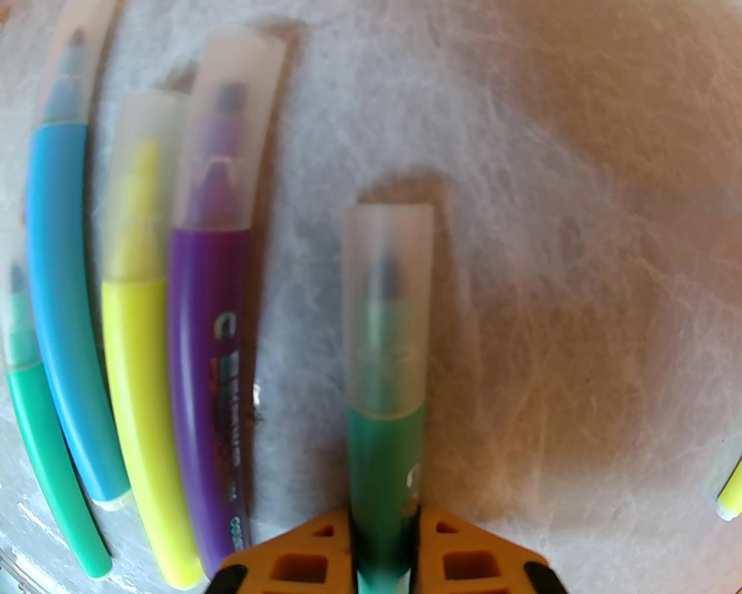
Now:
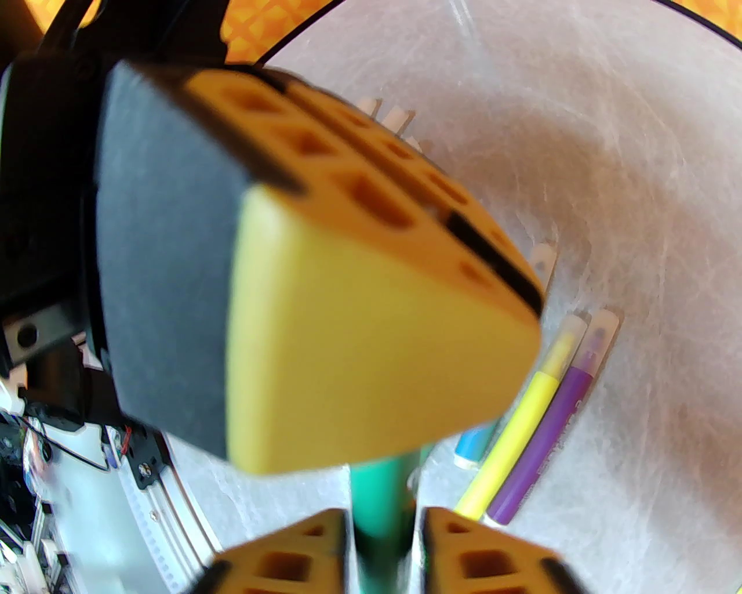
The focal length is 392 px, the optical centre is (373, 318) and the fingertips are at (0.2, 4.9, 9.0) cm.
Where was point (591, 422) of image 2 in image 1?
[302, 339]
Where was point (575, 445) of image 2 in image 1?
[284, 406]
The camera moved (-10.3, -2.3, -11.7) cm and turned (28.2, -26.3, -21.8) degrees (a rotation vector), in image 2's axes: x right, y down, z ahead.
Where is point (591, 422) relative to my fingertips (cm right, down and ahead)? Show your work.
Same point in image 1: (302, 339)
Lens distortion: too large to triangulate
Depth ~ 18.3 cm
Right of the camera ~ 11.9 cm
Down from the camera ~ 5.7 cm
From the fingertips = (right, down, depth) - fingertips = (11.9, 5.7, 18.3) - (0.2, 4.9, 9.0) = (11.7, 0.8, 9.3) cm
Between the fingers? no
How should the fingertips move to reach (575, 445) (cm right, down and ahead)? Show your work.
Same point in image 1: (284, 406)
Lens distortion: too large to triangulate
Depth ~ 18.3 cm
Right of the camera ~ 11.0 cm
Down from the camera ~ 6.9 cm
From the fingertips = (right, down, depth) - fingertips = (11.0, 6.9, 18.3) - (0.2, 4.9, 9.0) = (10.8, 2.0, 9.3) cm
Between the fingers? no
